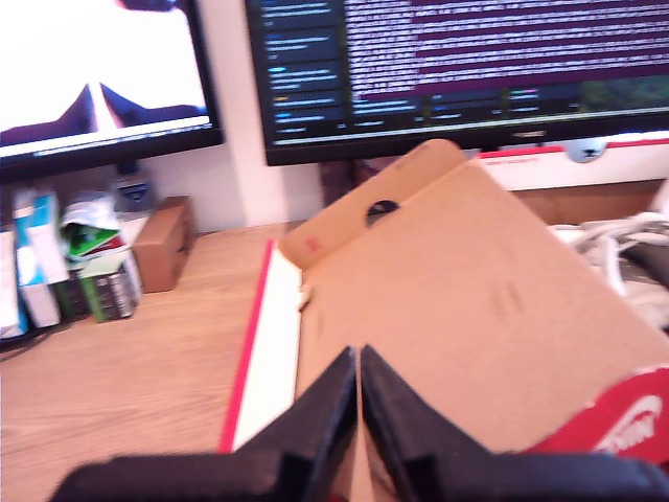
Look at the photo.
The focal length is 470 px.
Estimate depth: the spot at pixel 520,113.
It's 488 millimetres away.
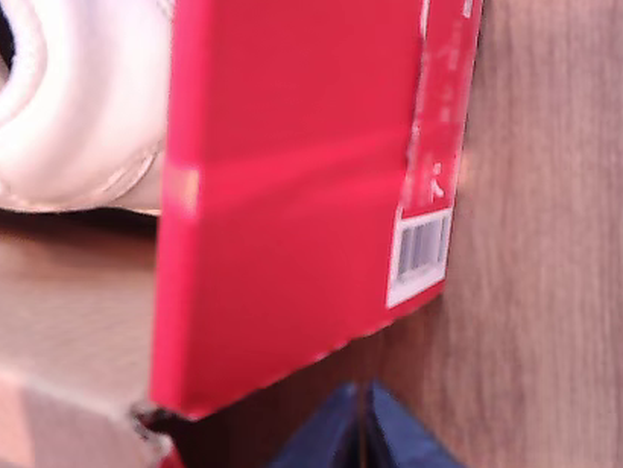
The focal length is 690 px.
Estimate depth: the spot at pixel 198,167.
It's 86 millimetres away.
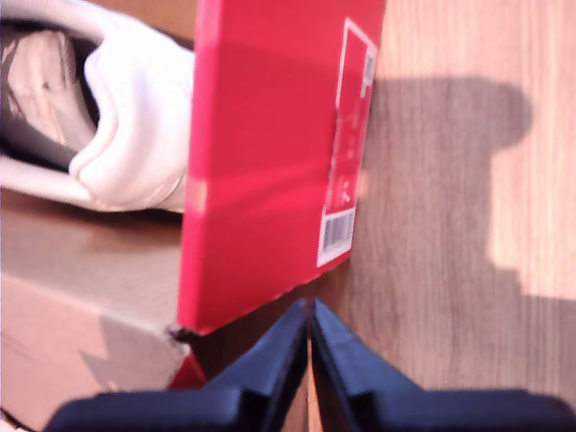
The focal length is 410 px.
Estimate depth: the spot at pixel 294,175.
It's 124 millimetres away.
